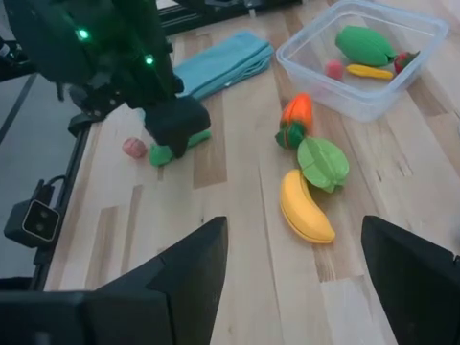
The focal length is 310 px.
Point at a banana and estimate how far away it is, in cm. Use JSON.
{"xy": [305, 216], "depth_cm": 32.0}
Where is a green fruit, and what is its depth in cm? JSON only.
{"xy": [362, 43], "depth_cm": 44.0}
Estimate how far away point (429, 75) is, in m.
0.438
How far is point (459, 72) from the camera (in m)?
0.430
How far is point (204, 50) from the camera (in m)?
0.588
